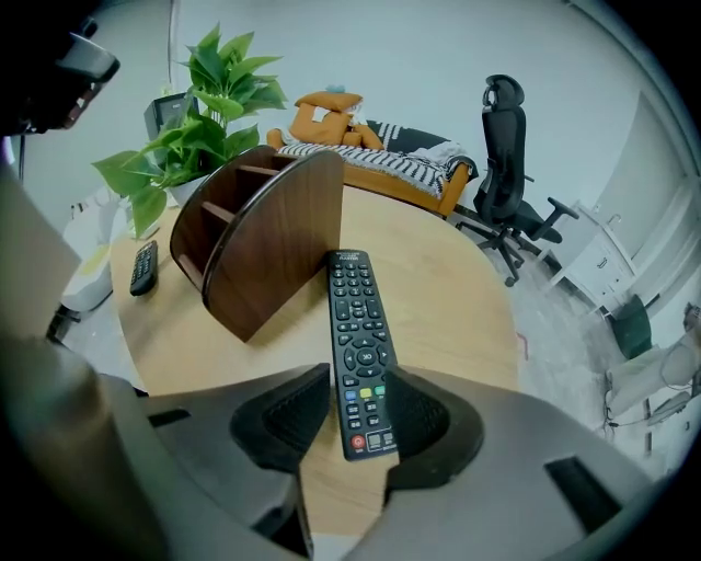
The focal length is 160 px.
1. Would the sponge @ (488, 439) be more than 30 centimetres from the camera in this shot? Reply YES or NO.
Not in view.
2. Locate a long black remote control and estimate the distance from the camera (centimetres).
(357, 350), 12.2 centimetres
3. Find the distance between the curved dark-brown wooden holder and the camera. Measure in centimetres.
11.0
4. I'm trying to figure out if the spot at pixel (362, 424) or the spot at pixel (227, 209) is closer to the camera. Which?
spot at pixel (362, 424)
